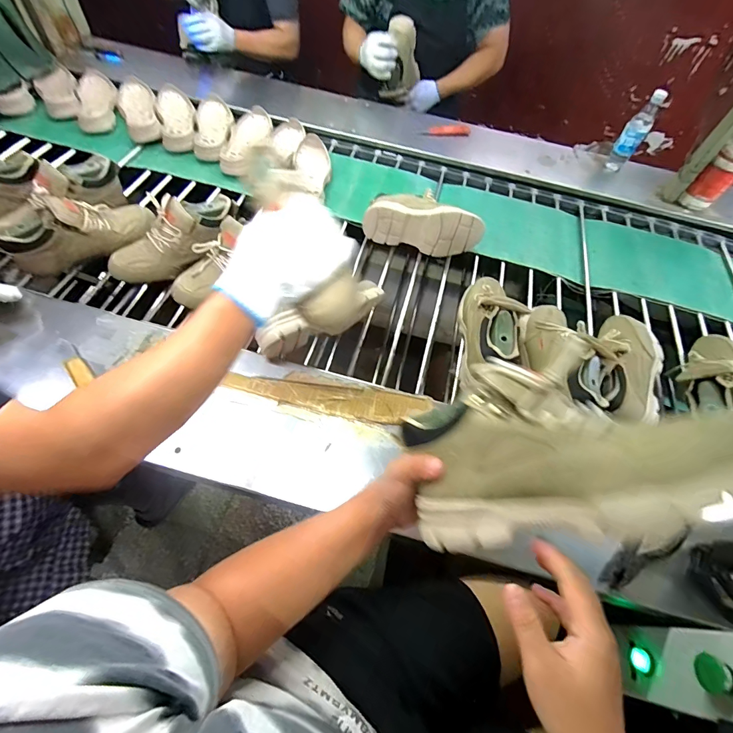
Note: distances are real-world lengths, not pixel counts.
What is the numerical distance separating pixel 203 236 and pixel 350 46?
1.164 metres

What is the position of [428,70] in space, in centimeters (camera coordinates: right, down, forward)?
(26.1, -124.2, 156.9)

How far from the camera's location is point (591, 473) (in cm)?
28.6

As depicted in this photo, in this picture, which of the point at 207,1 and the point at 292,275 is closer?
the point at 292,275

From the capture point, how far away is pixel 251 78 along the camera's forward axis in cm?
164.5

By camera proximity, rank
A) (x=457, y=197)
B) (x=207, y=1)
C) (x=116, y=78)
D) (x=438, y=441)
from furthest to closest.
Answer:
(x=207, y=1) > (x=116, y=78) > (x=457, y=197) > (x=438, y=441)

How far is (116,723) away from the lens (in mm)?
175

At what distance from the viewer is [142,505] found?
1101 millimetres

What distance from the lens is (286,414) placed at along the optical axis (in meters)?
0.650

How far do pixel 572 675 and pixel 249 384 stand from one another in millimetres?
569

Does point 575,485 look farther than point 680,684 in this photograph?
No

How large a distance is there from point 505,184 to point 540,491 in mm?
1166

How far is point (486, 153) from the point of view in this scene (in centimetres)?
127.3

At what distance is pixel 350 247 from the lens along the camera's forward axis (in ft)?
1.556

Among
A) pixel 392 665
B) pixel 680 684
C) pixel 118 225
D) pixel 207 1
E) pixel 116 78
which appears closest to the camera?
pixel 392 665

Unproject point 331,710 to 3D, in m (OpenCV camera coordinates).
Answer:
(-0.037, 0.361, 0.393)

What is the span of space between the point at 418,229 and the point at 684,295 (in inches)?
29.36

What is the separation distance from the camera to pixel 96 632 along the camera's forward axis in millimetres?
209

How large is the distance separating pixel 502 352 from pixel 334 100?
4.240ft

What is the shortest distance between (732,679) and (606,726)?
36.9 centimetres

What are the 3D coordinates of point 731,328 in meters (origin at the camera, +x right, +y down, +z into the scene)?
(0.930, -0.097, 0.954)

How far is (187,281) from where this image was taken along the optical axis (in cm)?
75.1

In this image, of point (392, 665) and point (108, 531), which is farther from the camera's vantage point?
point (108, 531)
